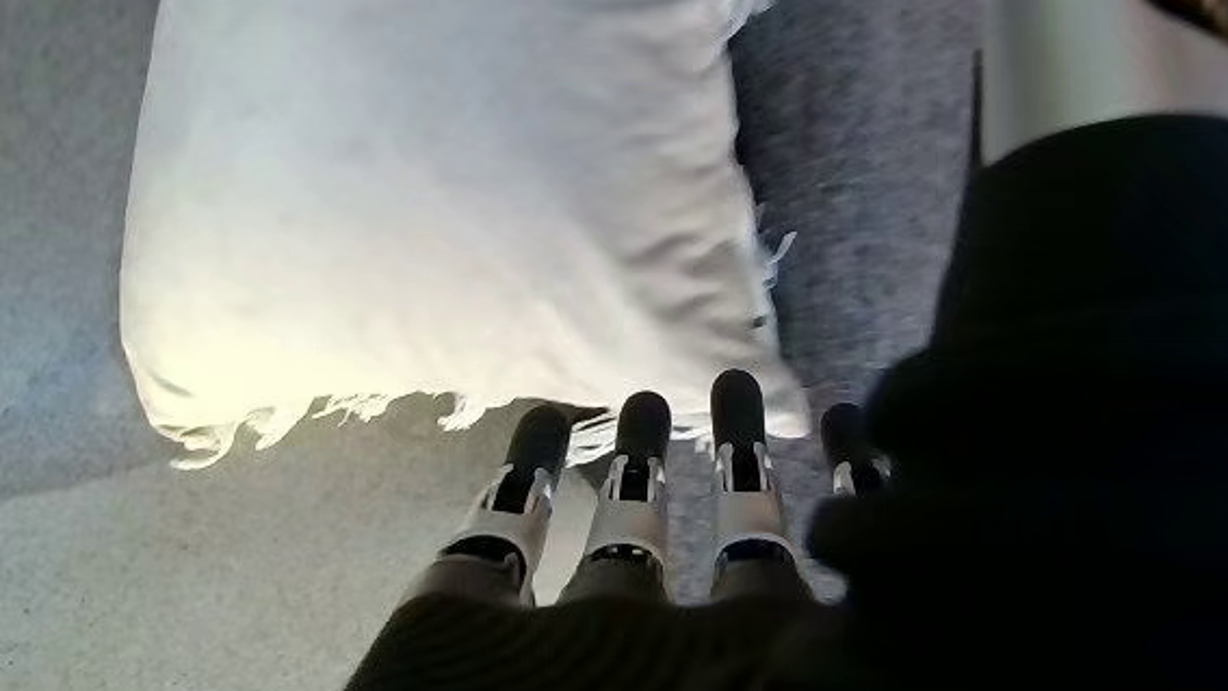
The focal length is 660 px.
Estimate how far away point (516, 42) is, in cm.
27.5
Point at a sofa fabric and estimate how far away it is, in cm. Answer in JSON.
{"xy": [867, 109], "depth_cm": 33.4}
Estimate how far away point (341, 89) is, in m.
0.296
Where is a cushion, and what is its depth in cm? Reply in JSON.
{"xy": [432, 131], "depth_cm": 27.9}
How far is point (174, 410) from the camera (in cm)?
38.9
